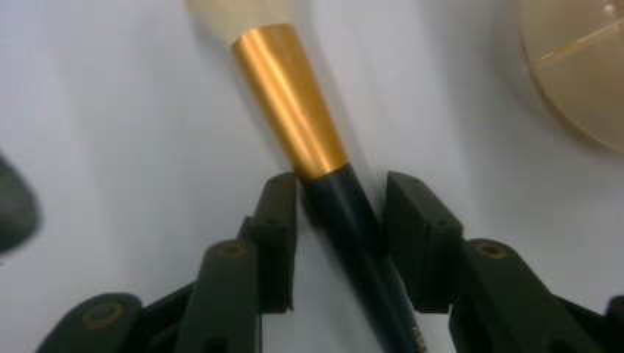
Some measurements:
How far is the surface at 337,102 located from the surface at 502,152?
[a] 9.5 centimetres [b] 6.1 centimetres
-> b
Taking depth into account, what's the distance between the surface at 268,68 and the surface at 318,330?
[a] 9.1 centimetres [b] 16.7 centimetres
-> a
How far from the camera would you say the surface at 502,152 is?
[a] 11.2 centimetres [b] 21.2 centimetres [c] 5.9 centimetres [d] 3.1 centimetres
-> a
